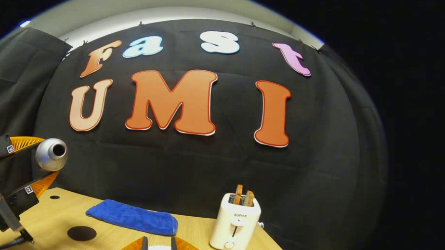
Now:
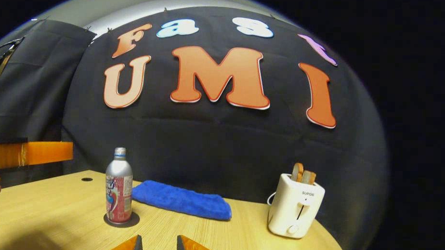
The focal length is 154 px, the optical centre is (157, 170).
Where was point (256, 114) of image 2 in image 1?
[202, 140]
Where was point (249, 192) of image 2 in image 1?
[199, 209]
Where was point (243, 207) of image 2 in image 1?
[192, 222]
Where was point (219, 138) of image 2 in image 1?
[167, 162]
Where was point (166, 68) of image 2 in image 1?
[126, 92]
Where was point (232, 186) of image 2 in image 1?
[182, 204]
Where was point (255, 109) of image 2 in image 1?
[200, 135]
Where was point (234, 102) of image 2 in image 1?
[181, 130]
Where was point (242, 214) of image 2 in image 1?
[189, 229]
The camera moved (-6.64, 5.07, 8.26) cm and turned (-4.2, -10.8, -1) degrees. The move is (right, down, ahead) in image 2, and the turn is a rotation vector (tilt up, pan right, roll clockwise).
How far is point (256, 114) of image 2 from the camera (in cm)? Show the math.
In image 1: (202, 140)
Lens distortion: too large to triangulate
Depth by eye ≈ 40.6 cm
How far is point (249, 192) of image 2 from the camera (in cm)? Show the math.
In image 1: (199, 209)
Lens distortion: too large to triangulate
Depth by eye ≈ 50.1 cm
